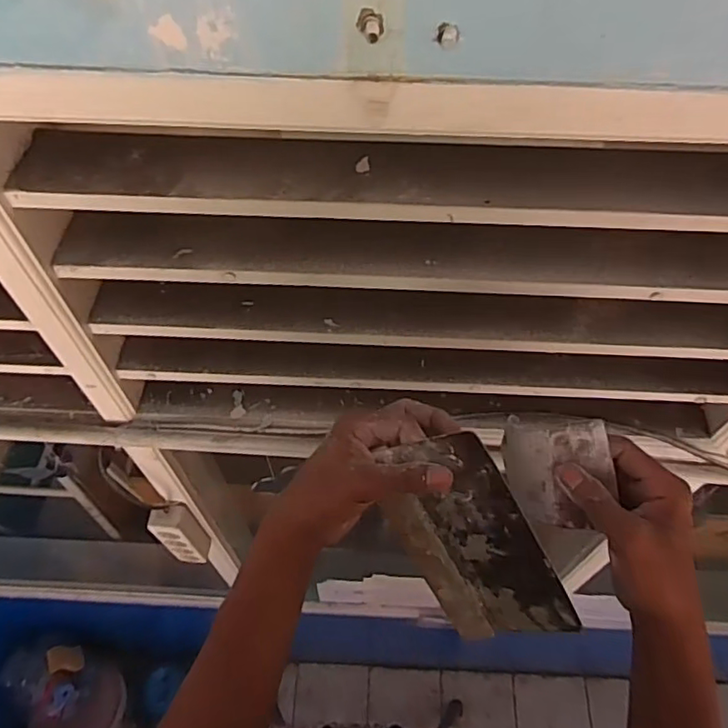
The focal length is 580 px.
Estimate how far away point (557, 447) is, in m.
0.447
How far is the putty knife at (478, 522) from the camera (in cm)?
45.4
